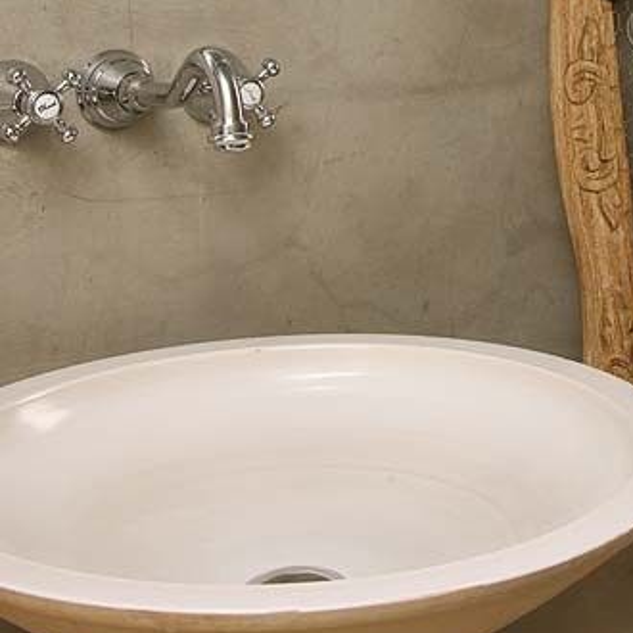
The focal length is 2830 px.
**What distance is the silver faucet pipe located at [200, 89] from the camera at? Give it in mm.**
1767 mm.

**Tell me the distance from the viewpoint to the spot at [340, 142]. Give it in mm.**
1908 mm.

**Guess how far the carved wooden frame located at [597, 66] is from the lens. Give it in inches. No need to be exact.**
78 in.

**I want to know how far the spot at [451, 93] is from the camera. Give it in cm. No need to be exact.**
196 cm.

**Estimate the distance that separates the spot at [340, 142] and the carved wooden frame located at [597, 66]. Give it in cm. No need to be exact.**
20 cm.

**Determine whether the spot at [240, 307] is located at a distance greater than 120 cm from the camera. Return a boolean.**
True

